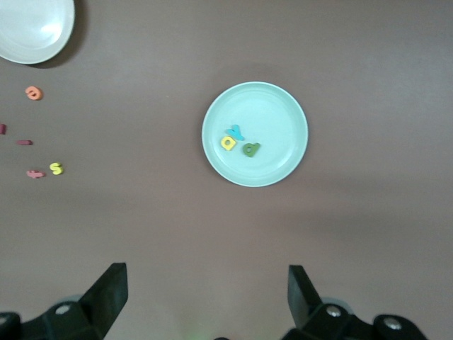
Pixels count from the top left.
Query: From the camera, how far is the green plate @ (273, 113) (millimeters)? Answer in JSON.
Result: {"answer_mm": 525}
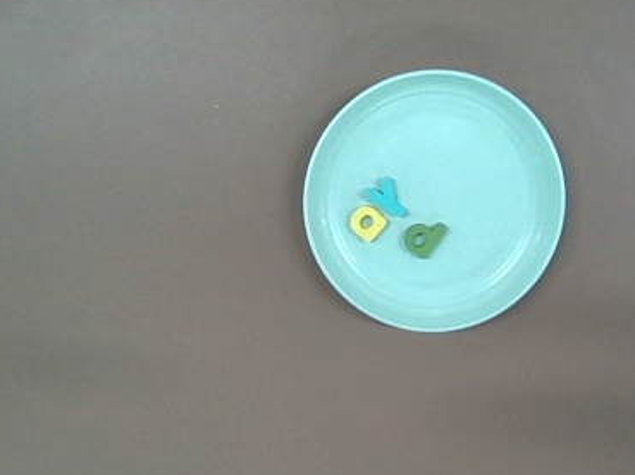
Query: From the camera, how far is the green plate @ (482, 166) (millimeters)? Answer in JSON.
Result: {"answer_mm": 516}
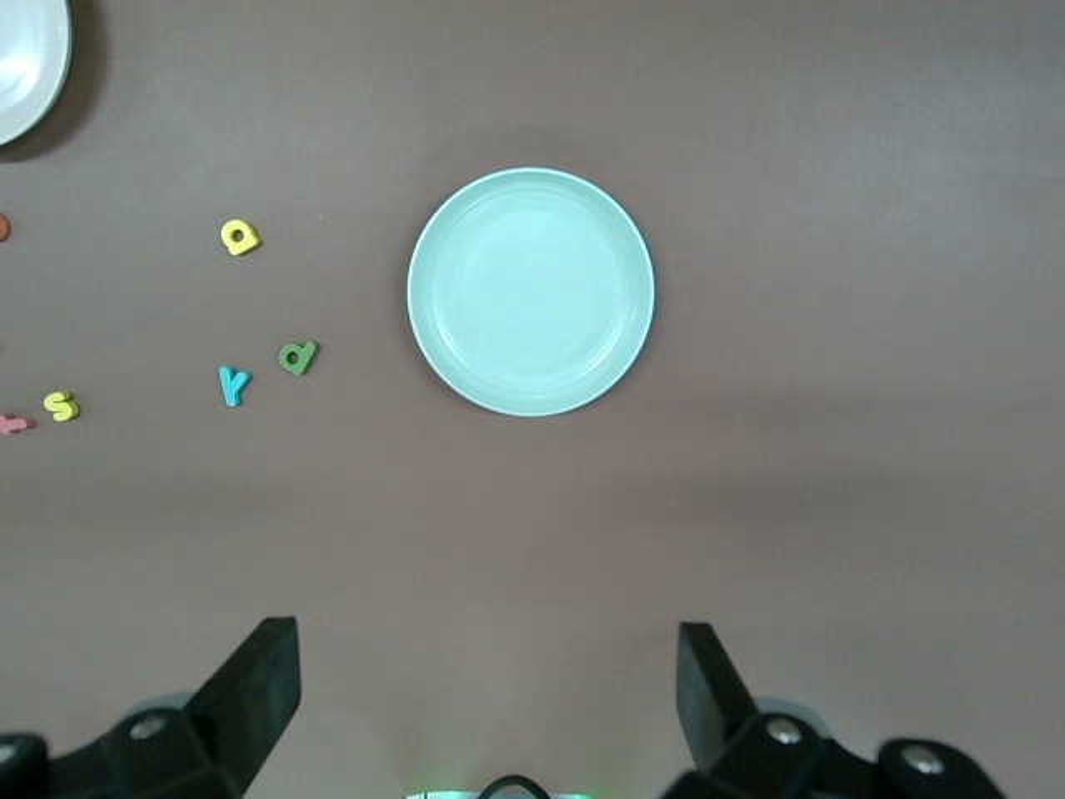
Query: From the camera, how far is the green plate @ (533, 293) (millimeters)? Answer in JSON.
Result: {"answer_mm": 539}
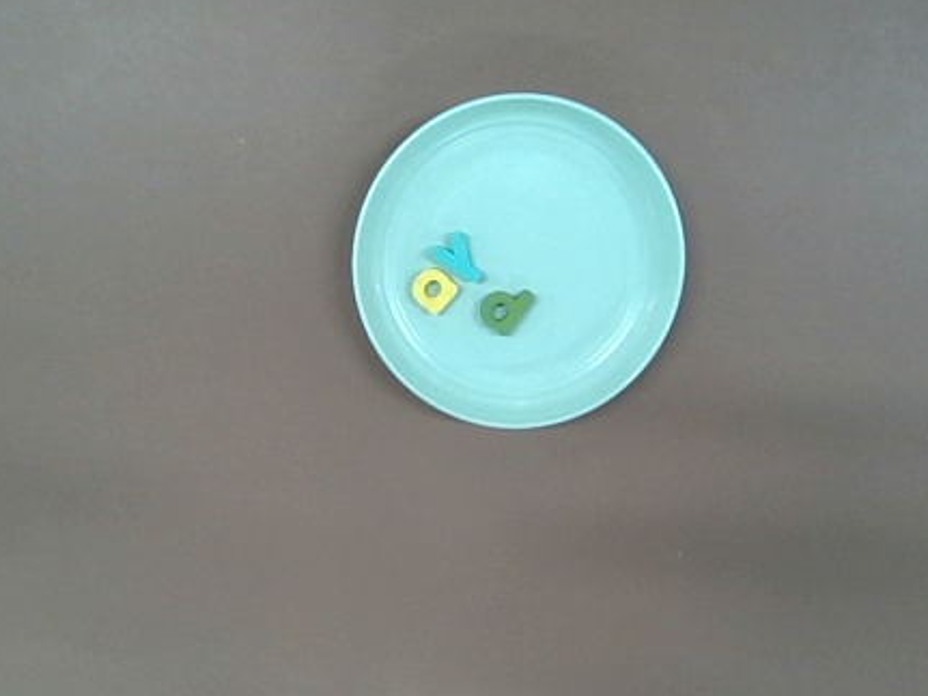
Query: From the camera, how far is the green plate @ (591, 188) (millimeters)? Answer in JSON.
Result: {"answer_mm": 502}
